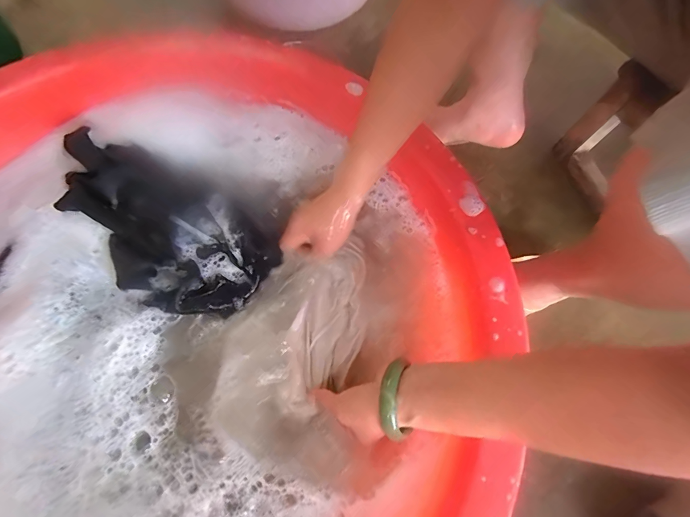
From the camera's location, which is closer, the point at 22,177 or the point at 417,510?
the point at 417,510

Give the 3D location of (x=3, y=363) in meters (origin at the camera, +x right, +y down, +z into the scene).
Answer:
(-0.346, 0.106, 0.359)

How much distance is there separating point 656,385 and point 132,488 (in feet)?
1.40

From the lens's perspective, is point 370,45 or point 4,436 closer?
point 4,436

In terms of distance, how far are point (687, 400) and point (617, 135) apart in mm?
474

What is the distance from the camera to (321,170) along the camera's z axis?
1.478ft

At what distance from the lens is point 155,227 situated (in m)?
0.40

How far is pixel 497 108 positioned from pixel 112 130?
504mm

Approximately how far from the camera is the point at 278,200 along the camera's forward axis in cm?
43.6

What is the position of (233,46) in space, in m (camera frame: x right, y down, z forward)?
(-0.140, -0.266, 0.443)

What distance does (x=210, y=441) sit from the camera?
0.34 metres

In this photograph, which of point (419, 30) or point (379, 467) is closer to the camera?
point (419, 30)

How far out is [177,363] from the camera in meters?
0.37

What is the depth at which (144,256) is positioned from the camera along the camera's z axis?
15.48 inches

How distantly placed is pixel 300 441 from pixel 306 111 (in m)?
0.40

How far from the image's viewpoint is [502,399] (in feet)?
0.86

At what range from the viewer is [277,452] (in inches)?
13.61

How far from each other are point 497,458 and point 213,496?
25.4cm

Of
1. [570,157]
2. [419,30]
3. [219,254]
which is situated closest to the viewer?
[419,30]

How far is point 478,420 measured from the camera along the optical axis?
26.5 cm

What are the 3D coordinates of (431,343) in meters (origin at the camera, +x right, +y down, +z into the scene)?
(0.094, 0.092, 0.381)

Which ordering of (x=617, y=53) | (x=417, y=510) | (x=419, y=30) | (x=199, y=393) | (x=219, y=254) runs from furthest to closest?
(x=617, y=53), (x=219, y=254), (x=199, y=393), (x=417, y=510), (x=419, y=30)

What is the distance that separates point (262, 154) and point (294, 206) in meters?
0.08
